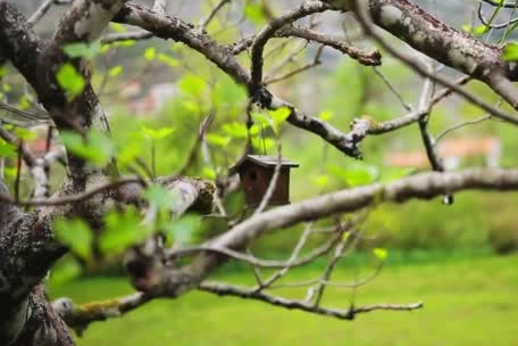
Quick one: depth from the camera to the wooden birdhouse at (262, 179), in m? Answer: 2.65 meters
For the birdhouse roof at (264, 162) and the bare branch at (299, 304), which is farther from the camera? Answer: The bare branch
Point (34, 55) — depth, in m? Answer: 2.16 meters
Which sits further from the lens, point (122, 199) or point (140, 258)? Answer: Point (122, 199)
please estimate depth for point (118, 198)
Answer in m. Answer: 2.28 meters
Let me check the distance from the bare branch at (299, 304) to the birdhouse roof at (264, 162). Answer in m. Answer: 0.67 meters
